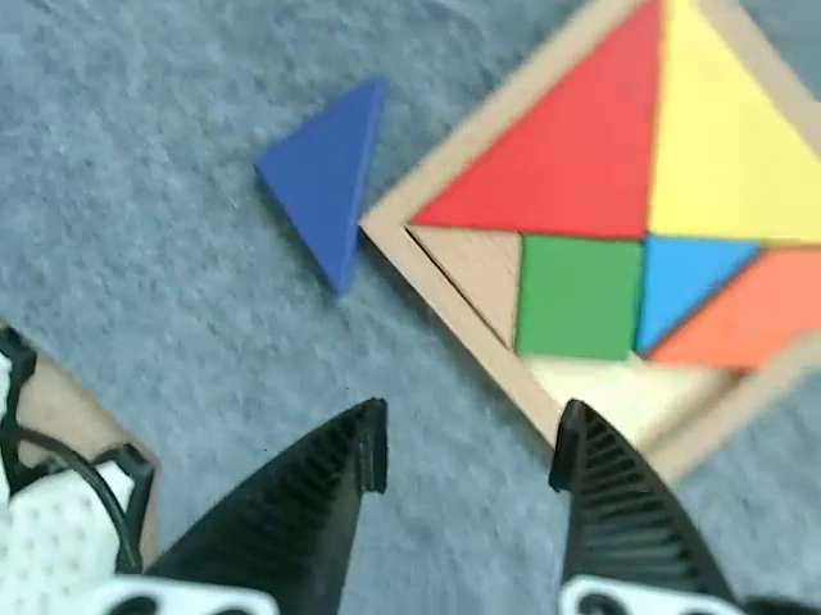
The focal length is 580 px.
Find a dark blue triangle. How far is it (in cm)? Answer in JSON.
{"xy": [326, 173], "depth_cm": 17.1}
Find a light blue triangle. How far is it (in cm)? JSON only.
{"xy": [685, 276], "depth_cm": 17.1}
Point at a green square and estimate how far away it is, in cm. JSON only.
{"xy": [577, 294], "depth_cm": 17.2}
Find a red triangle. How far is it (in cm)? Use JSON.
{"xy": [577, 153], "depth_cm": 16.8}
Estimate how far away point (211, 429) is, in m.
0.192
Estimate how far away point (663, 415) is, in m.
0.184
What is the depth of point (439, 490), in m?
0.193
